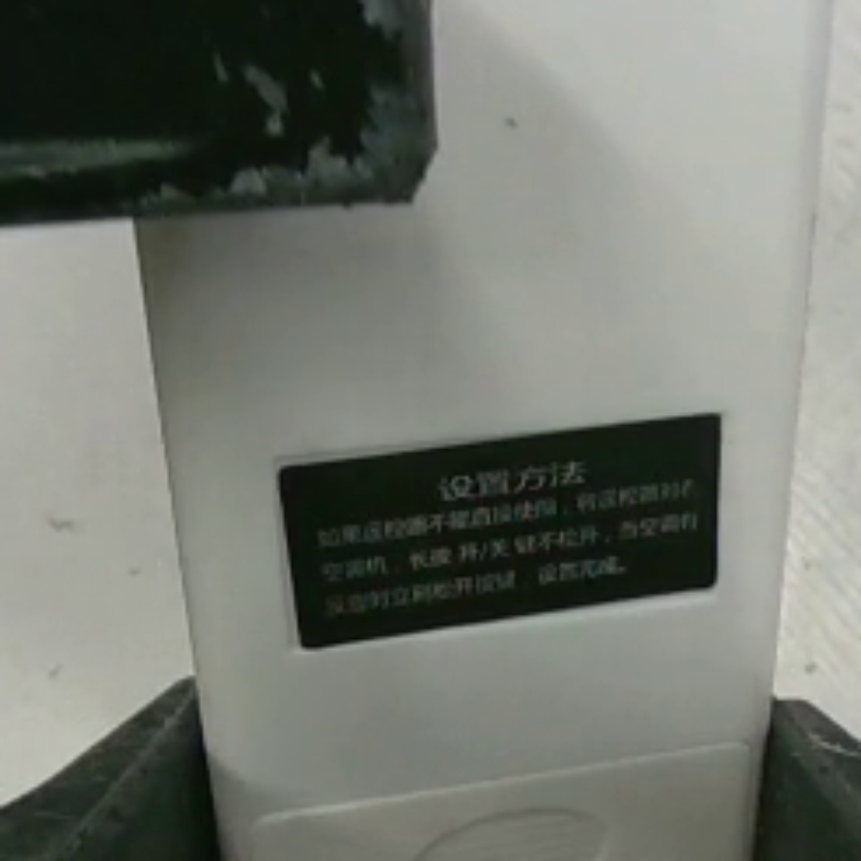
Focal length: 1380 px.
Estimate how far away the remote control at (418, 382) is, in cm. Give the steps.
Real span ~ 5.1 cm
Opposite edges: (155, 375), (795, 392)
Span in pixels = sqrt((795 - 155)**2 + (392 - 375)**2) = 640 px
Distance = focal length * real span / span in pixels = 1380 * 5.1 / 640 = 11.0 cm
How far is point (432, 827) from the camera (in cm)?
12.5
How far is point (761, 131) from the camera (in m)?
0.101
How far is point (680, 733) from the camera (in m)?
0.126
